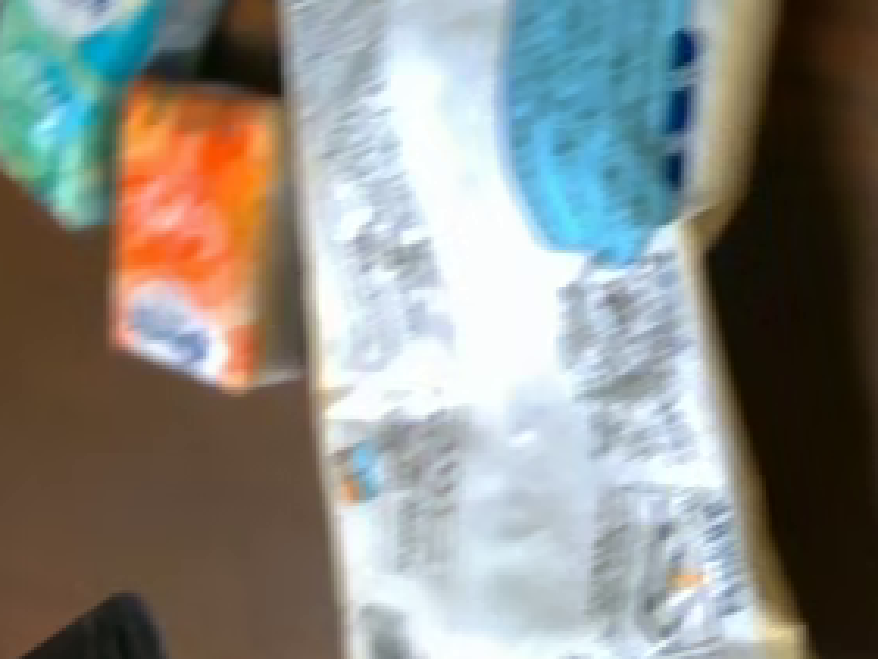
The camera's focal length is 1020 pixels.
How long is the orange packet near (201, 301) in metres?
Roughly 0.07 meters.

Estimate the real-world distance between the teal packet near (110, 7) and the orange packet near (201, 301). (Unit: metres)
Roughly 0.08 meters.

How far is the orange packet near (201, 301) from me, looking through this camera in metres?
Roughly 0.25 meters.

